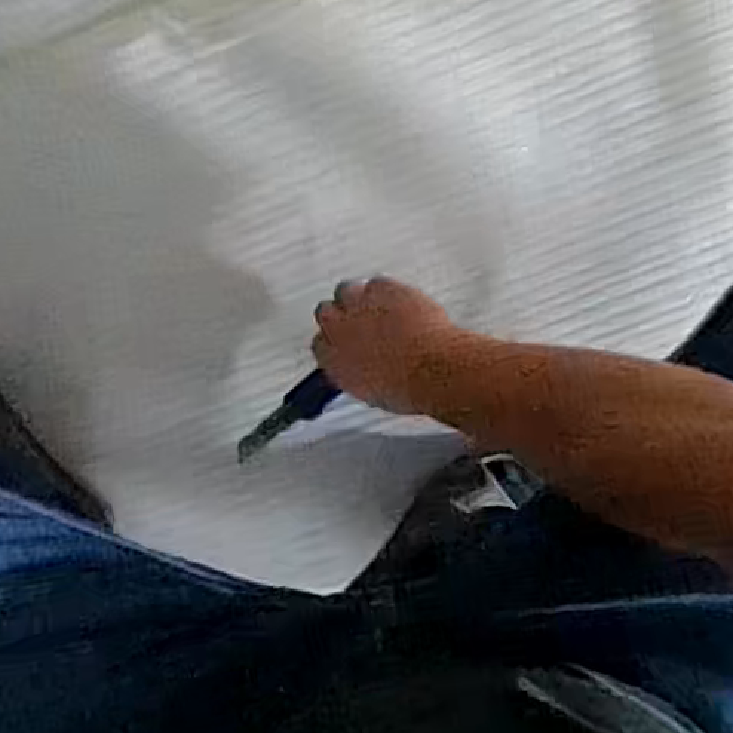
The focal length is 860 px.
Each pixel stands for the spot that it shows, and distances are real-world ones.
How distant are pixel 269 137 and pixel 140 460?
0.966 feet

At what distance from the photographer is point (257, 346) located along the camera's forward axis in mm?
731

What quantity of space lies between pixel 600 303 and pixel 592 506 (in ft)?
1.085

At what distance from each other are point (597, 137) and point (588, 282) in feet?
0.407

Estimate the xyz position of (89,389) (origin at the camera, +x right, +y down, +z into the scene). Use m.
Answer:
(-0.239, 0.019, 0.729)

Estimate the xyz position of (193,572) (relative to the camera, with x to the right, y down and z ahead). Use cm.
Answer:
(-9.0, 10.5, 45.2)

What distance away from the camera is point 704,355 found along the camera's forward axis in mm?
578

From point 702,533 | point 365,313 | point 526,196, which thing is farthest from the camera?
point 526,196

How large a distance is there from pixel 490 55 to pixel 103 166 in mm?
331

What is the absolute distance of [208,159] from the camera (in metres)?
0.679

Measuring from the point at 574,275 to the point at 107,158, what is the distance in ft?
1.337

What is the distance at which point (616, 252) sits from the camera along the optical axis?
741 millimetres

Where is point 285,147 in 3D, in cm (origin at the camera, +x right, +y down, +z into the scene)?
(-6.8, -18.3, 69.6)

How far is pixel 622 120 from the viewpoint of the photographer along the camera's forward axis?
2.281ft

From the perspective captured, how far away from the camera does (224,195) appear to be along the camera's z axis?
2.272ft

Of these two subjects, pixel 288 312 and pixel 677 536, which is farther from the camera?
pixel 288 312

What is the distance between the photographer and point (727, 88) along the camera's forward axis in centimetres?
68.8

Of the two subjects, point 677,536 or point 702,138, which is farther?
point 702,138

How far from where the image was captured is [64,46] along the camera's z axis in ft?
2.167

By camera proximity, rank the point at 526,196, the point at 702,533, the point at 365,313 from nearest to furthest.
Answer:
the point at 702,533, the point at 365,313, the point at 526,196

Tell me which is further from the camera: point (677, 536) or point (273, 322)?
point (273, 322)

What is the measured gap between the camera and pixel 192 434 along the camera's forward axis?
0.732m

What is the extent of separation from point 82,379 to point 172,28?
0.304 metres
